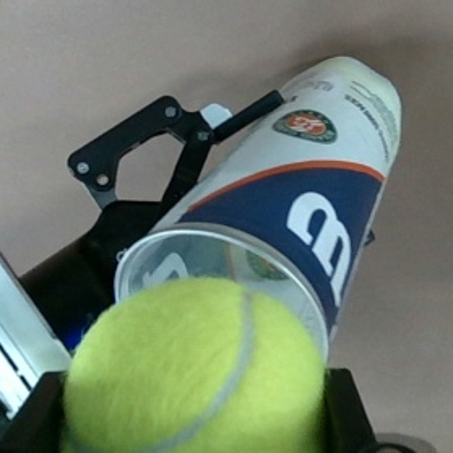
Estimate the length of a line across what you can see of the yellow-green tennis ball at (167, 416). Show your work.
Actual size ≈ 5.4 cm
Edge pixels: (67, 416), (322, 416)
Size in the image = 322 - 67 = 255 px
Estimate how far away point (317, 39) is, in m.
0.377
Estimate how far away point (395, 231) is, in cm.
42.0
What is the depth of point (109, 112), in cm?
46.2
